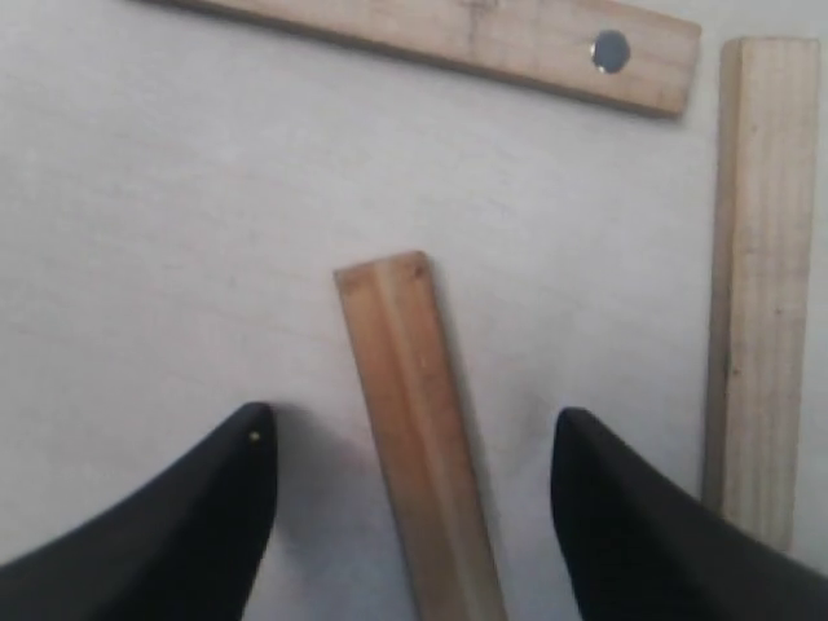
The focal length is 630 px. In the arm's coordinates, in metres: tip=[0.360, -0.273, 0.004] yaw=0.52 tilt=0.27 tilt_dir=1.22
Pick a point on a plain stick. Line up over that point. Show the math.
Plain stick: pixel (758, 285)
Where the gripper would land: (410, 431)
Gap right in the picture ≈ 0.075 m
Gap up in the picture ≈ 0.028 m
Picture right, in the arm's axes = (cos(yaw), sin(yaw)) = (cos(0.52), sin(0.52)) = (0.868, 0.497)
Picture up, in the arm's axes = (-sin(yaw), cos(yaw)) = (-0.497, 0.868)
Move = gap right × picture right + gap up × picture up = 0.075 × (0.868, 0.497) + 0.028 × (-0.497, 0.868) = (0.051, 0.062) m
Goal = tip + move = (0.360, -0.273) + (0.051, 0.062) = (0.411, -0.211) m
Distance to move = √(0.051² + 0.062²) = 0.080 m
Lined up to begin with (within 0.02 m)? 0.080 ≥ 0.02, so no
